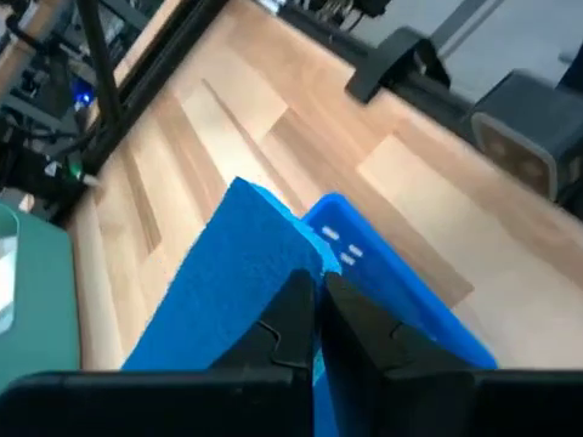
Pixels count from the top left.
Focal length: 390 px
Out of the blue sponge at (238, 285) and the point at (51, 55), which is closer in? the blue sponge at (238, 285)
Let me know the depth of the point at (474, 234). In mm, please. 208 millimeters
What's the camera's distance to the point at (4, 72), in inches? 59 inches
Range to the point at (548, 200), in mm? 192 millimeters
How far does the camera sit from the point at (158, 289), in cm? 36 centimeters
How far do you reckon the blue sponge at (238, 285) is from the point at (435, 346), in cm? 8 centimeters
